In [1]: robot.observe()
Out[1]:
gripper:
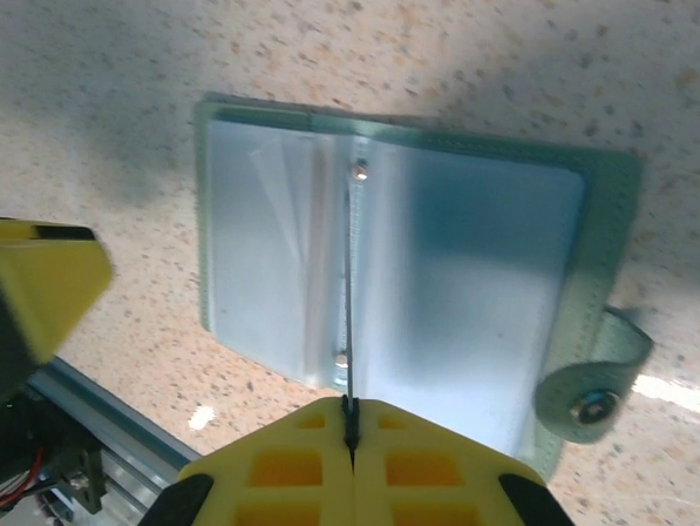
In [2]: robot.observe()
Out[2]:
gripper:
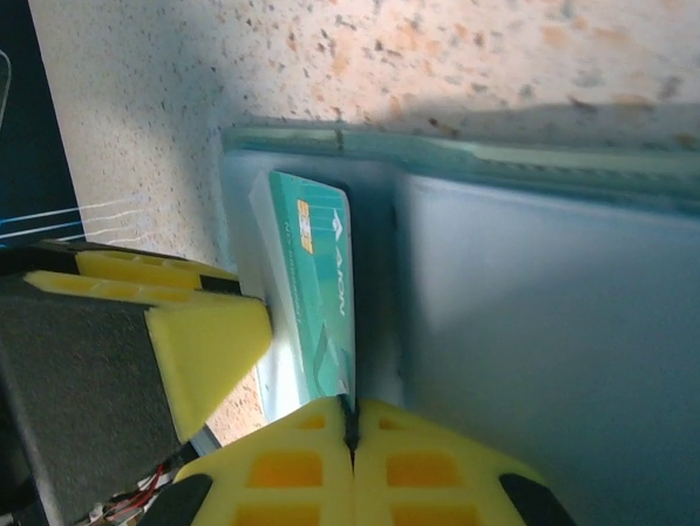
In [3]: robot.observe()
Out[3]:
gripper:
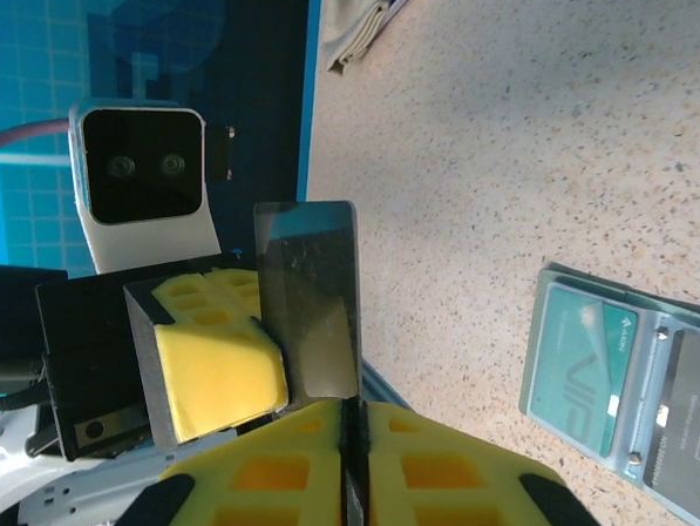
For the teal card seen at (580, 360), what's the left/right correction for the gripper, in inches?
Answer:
right: 5.3in
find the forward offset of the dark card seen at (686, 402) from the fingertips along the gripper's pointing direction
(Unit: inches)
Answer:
approx. 3.8in
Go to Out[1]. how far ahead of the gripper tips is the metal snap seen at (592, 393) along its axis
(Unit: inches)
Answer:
approx. 1.0in
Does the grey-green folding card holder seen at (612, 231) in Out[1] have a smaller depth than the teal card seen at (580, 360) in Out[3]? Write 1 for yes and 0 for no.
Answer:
1
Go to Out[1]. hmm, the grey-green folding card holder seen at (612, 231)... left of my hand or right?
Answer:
right
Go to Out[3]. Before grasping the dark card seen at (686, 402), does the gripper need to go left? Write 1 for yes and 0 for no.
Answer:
0
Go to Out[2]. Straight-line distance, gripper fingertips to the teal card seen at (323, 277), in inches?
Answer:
approx. 1.3in
